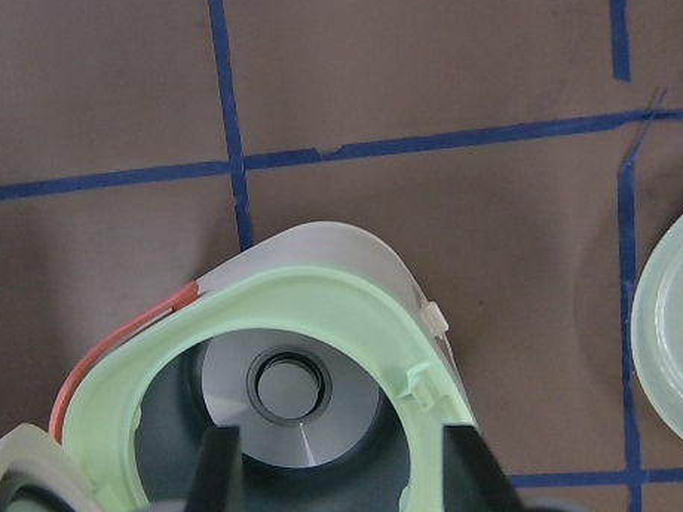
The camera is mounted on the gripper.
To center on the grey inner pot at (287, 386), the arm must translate left.
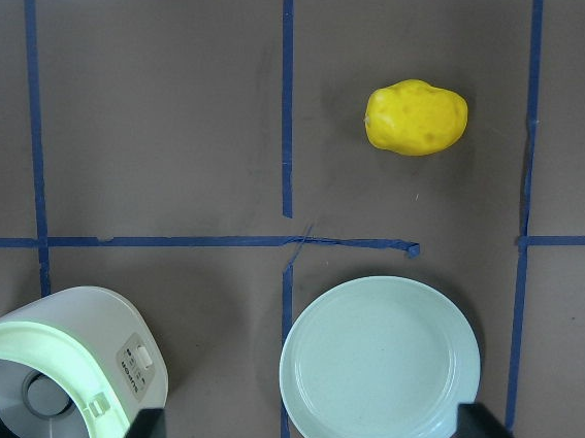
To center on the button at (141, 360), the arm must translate left.
